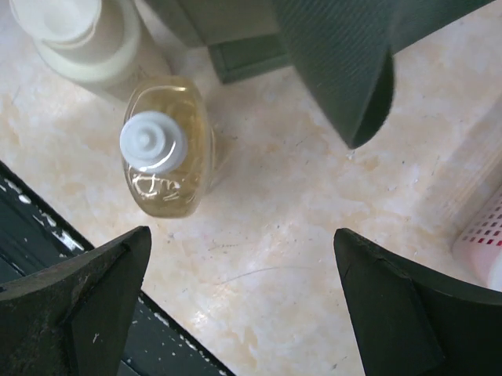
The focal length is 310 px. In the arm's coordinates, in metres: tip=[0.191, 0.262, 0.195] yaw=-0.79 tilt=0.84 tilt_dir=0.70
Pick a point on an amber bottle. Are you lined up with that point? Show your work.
Amber bottle: at (167, 157)
Spot straight below the gripper: (230, 203)
Offset right in the image ≈ -0.035 m
Offset up in the image ≈ 0.036 m
Image right, in the arm's axes = (cos(yaw), sin(yaw)) = (cos(-0.79), sin(-0.79)) = (0.704, -0.710)
Image up, in the arm's axes = (-sin(yaw), cos(yaw)) = (0.710, 0.704)
Move = offset right × image right + offset up × image up = -0.035 × (0.704, -0.710) + 0.036 × (0.710, 0.704) = (0.001, 0.050) m
Goal = tip + move = (0.191, 0.262) + (0.001, 0.050) = (0.192, 0.312) m
Distance to move = √(0.001² + 0.050²) = 0.050 m
Lined up (within 0.02 m)? 0.050 ≥ 0.02, so no
